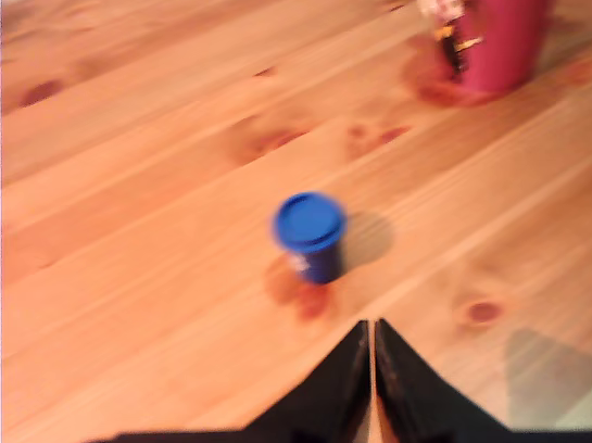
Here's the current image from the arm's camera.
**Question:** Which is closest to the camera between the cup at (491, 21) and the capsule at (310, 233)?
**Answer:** the capsule

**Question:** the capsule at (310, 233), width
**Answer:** 3.3cm

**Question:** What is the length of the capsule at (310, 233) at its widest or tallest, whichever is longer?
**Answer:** 4.8cm

